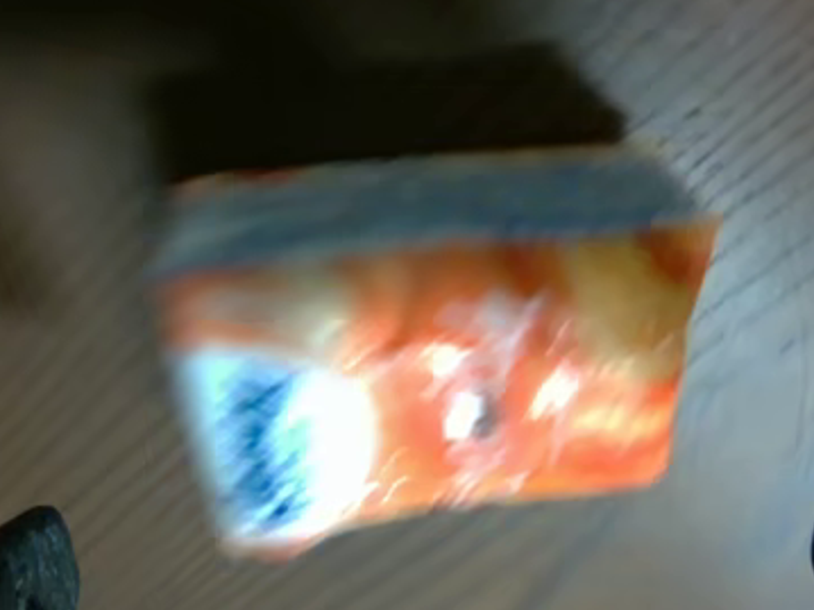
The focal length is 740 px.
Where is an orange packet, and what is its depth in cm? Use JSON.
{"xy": [425, 307], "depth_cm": 9.2}
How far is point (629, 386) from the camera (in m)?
0.102
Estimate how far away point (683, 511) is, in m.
0.169
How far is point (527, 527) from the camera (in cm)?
16.3
